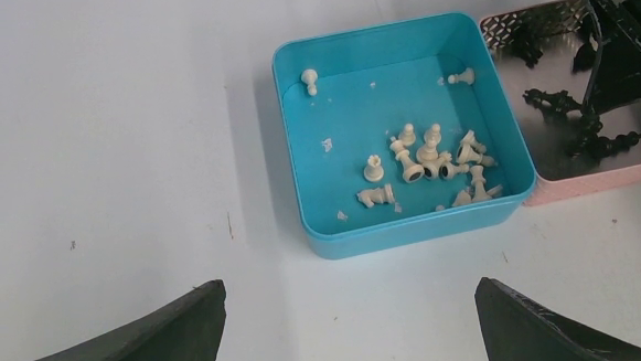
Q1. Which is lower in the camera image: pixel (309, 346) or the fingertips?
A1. pixel (309, 346)

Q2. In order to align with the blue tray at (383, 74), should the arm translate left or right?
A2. right

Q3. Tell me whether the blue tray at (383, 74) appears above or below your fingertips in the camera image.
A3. above

